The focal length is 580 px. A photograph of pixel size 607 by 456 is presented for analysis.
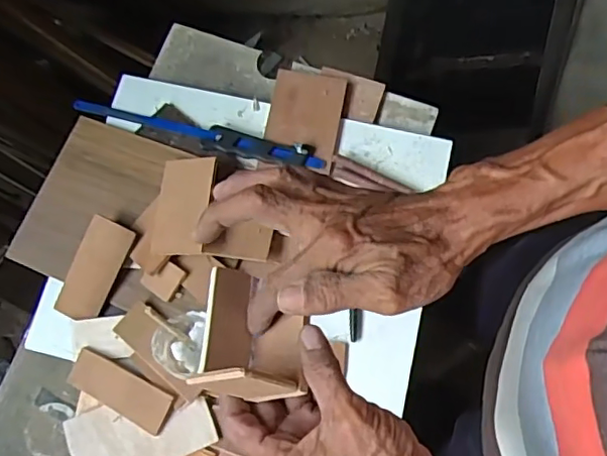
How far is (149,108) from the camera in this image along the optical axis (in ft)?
2.25

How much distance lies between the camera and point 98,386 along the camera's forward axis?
59.0 cm

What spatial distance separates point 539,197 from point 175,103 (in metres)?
0.47

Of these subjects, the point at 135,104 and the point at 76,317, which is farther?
the point at 135,104

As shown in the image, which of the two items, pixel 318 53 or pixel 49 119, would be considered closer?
pixel 49 119

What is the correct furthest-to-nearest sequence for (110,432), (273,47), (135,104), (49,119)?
(273,47), (49,119), (135,104), (110,432)

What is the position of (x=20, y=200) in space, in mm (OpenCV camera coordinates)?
(-567, -56, 1170)

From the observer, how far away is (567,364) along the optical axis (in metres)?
0.35

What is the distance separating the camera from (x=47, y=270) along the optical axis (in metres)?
0.63

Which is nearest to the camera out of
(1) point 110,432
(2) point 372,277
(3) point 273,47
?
(2) point 372,277

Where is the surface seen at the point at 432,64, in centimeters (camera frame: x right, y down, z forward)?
(22.4, -28.5, 101.7)

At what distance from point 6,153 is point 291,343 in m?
0.83

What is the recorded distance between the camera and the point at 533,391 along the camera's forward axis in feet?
1.31

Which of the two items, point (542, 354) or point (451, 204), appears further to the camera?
point (542, 354)

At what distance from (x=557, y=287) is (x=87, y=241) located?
458mm

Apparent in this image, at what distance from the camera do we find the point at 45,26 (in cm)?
93.3

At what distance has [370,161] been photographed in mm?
661

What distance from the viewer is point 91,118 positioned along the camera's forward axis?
679mm

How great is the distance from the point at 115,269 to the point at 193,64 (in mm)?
268

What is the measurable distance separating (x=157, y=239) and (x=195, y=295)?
0.229 ft

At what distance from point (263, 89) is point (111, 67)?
456mm

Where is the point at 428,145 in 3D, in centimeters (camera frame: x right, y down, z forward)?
(14.3, -9.4, 66.9)

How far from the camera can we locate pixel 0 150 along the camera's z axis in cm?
98.5
